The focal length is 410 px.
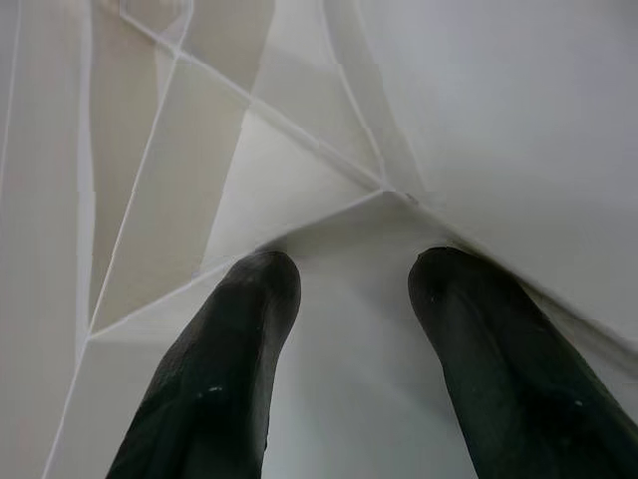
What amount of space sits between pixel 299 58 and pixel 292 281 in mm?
83

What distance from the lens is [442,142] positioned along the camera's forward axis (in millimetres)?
105

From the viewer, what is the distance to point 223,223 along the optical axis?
13.5cm

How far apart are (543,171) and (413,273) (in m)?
0.038

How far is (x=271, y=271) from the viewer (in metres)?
0.085

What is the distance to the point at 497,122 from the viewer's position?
0.333 ft

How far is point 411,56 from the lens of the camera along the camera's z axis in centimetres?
11.5

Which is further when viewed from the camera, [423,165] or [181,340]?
[423,165]

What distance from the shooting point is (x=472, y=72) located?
10.8cm

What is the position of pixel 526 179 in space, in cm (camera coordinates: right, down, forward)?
(4.8, -1.4, 9.3)

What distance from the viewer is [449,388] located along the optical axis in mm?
76

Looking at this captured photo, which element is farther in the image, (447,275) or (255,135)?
(255,135)

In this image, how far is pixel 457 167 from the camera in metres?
0.101

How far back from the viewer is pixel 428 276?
0.285 feet

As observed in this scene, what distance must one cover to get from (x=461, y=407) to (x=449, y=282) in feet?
0.075

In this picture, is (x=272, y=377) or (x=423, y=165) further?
(x=423, y=165)

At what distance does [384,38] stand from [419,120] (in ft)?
0.099

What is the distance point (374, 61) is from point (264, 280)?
0.261ft

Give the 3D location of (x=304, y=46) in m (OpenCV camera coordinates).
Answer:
(-0.006, -0.065, 0.134)

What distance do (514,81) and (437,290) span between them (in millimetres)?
60

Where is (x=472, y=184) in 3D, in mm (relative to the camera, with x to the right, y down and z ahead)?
(37, -14, 98)
